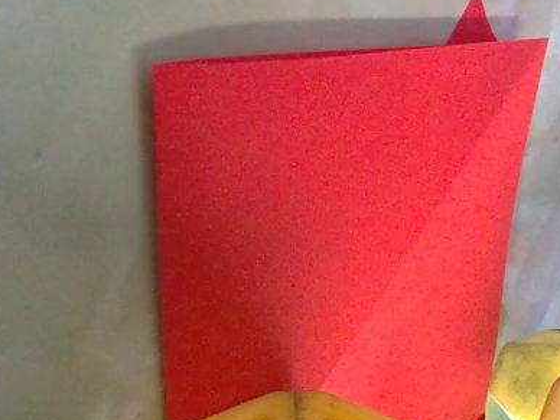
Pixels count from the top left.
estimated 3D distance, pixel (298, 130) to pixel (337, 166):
11 mm
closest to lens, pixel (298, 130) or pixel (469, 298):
Pixel (298, 130)
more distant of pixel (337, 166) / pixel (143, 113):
Pixel (337, 166)
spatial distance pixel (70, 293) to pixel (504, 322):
142 mm
